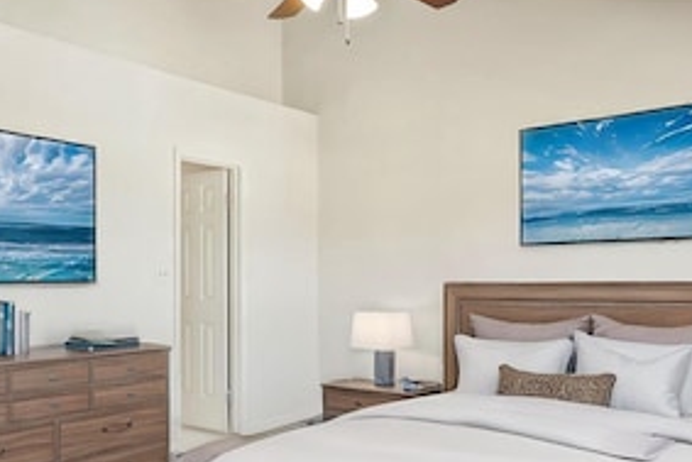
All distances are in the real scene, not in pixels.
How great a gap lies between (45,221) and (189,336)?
79.5 inches

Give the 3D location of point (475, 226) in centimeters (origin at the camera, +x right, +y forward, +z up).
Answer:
(85, 528, 3)

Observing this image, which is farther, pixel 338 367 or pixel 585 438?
pixel 338 367

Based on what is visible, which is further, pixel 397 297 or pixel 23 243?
pixel 397 297

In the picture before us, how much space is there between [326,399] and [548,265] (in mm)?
1731

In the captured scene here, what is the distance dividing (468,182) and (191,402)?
2693 mm

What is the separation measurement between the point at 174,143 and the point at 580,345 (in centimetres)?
279

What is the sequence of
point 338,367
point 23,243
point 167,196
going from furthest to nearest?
point 338,367
point 167,196
point 23,243

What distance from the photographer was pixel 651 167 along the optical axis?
466cm

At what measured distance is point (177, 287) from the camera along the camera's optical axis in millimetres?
4983

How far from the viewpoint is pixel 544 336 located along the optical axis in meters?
4.57

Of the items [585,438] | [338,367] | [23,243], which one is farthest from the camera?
[338,367]

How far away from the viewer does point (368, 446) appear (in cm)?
294

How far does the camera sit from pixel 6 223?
391 cm

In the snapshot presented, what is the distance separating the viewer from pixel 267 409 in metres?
5.62

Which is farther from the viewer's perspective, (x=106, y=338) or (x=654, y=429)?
(x=106, y=338)

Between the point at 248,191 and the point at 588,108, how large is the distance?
232 cm

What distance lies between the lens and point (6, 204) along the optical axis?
3.91 metres

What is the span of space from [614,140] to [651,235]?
1.98 ft

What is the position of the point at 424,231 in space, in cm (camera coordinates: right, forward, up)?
(53, 550, 0)

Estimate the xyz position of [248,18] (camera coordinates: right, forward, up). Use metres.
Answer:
(-0.79, 5.96, 1.68)

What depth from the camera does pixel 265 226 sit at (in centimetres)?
565

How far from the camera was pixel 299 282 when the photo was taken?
592 centimetres
